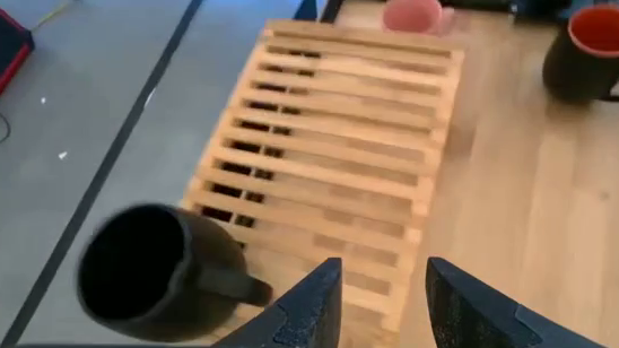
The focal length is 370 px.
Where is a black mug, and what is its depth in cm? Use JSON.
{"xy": [154, 271], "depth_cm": 30.6}
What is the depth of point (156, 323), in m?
0.243
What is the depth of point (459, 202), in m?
0.522
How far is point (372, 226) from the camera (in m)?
0.356
